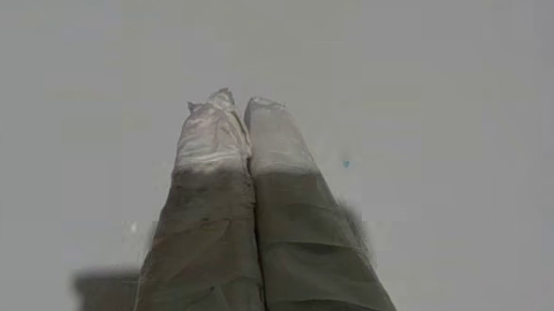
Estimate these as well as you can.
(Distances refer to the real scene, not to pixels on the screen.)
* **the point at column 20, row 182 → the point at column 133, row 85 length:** 0.092m
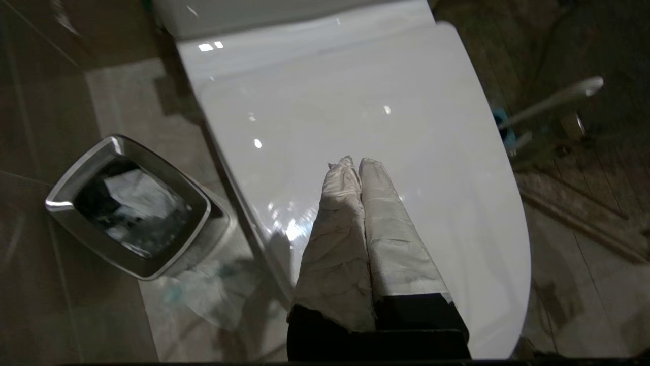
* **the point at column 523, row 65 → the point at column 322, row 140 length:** 0.899m
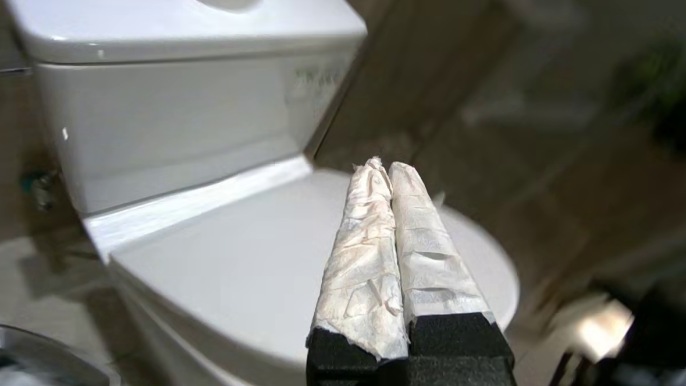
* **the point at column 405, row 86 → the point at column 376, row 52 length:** 0.239m
